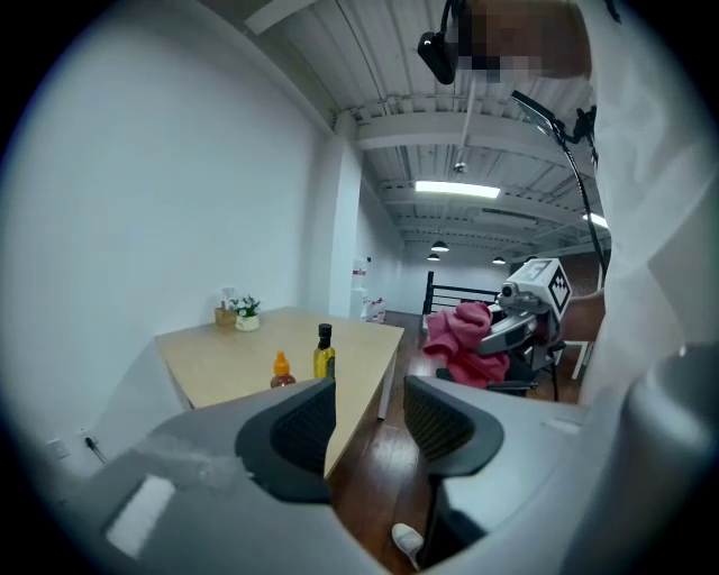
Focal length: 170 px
**Identify whichever of the spot at column 402, row 268 and the spot at column 504, row 188 lies farther from the camera.**
spot at column 402, row 268

**Identify whichever of the spot at column 253, row 289 and the spot at column 421, row 441 lies farther from the camera.**
spot at column 253, row 289

**Identify whichever of the spot at column 255, row 219 and the spot at column 336, row 288 lies farther from the camera.**
spot at column 336, row 288

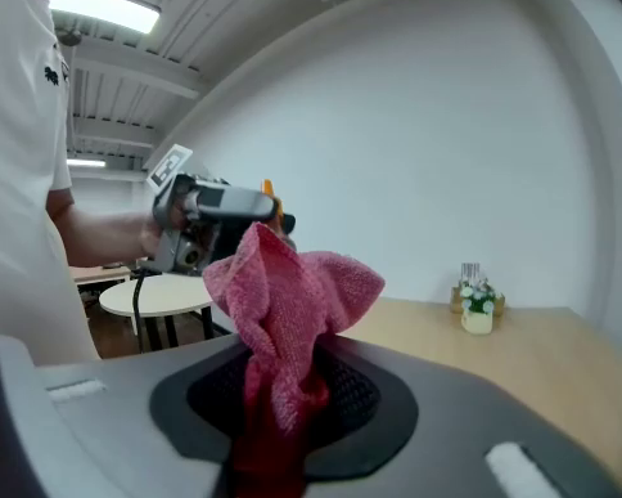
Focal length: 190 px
**Identify whichever of the spot at column 428, row 185 and the spot at column 174, row 173 lies farther from the camera.**
spot at column 428, row 185

**Identify whichever of the spot at column 438, row 230 and the spot at column 312, row 229 lies farther from the camera.**
spot at column 312, row 229

**Identify whichever of the spot at column 246, row 219 and the spot at column 140, row 79 lies farther from the camera.**
spot at column 140, row 79

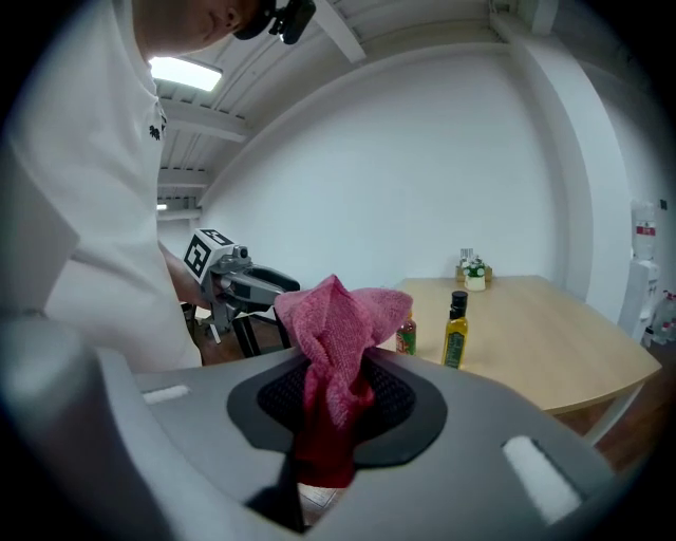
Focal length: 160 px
**Identify whichever of the spot at column 229, row 357 and the spot at column 336, row 231 lies farther from the camera.**
spot at column 229, row 357

**Identify whichever of the spot at column 319, row 168 and the spot at column 407, row 140 lies farther from the camera.**
spot at column 319, row 168

**Identify whichever of the spot at column 312, row 180 and the spot at column 397, row 246 lies farther from the camera.**
spot at column 312, row 180

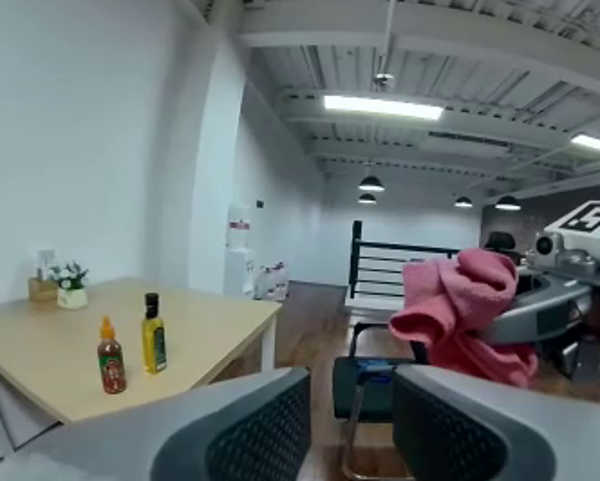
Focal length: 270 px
**Identify whichever of the spot at column 452, row 152 and the spot at column 156, row 149 lies farther from the camera.**
spot at column 452, row 152

**Identify whichever of the spot at column 337, row 348 and the spot at column 414, row 161 lies farther from the camera.**
spot at column 414, row 161

